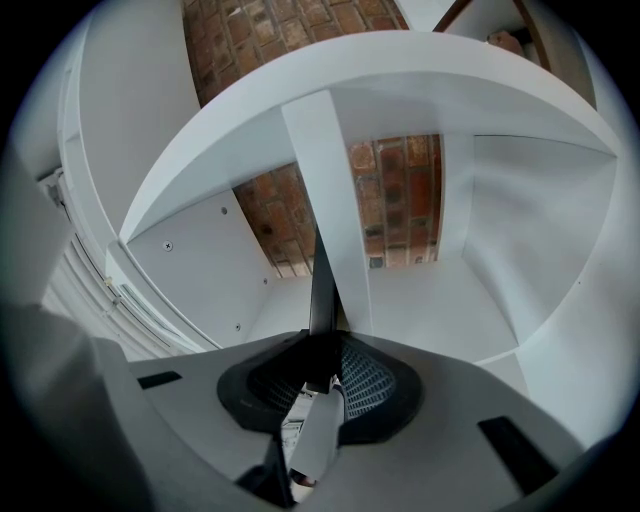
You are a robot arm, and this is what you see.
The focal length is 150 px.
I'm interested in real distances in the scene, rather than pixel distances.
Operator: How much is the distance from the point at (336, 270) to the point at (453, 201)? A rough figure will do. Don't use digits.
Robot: Thirty centimetres.
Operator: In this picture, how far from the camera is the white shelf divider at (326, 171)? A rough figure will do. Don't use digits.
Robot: Four centimetres.
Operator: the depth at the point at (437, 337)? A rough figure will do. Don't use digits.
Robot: Seventeen centimetres.
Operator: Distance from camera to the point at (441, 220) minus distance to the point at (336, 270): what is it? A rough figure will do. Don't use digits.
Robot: Nineteen centimetres.
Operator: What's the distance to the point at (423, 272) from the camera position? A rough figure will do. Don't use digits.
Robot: Twenty-eight centimetres.
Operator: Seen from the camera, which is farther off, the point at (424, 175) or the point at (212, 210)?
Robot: The point at (424, 175).
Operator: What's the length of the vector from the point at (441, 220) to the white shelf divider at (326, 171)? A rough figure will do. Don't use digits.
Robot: Thirty-two centimetres.
